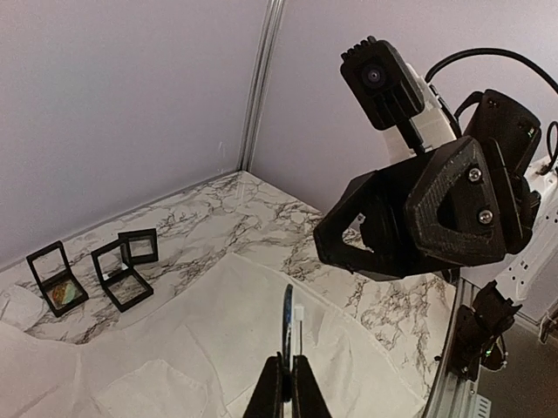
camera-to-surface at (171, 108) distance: 0.612 m
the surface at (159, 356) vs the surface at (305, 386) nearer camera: the surface at (305, 386)
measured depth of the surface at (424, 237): 0.089 m
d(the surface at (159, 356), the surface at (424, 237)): 0.378 m
